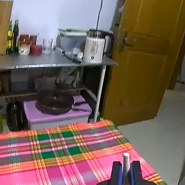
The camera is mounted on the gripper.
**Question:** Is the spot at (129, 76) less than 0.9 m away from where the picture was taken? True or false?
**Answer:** False.

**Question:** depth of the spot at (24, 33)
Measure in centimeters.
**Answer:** 139.5 cm.

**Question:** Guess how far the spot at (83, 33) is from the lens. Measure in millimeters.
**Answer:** 1369 mm.

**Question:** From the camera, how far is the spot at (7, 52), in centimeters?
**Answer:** 133.9 cm.

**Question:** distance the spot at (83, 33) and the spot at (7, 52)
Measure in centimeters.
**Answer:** 62.7 cm.

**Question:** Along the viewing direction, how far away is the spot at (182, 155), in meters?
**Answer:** 1.530 m.

